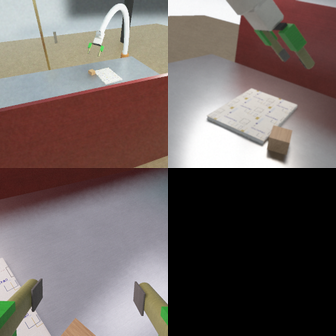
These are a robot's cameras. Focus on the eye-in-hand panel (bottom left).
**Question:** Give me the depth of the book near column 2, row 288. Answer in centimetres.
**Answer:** Roughly 32.9 cm.

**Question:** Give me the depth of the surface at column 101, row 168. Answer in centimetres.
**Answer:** Roughly 88.2 cm.

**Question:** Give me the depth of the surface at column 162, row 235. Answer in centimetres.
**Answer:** Roughly 50.1 cm.

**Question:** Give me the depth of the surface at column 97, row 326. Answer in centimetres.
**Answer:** Roughly 33.0 cm.

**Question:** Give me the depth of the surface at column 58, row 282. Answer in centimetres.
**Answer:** Roughly 36.6 cm.

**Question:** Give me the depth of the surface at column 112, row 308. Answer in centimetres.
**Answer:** Roughly 35.4 cm.

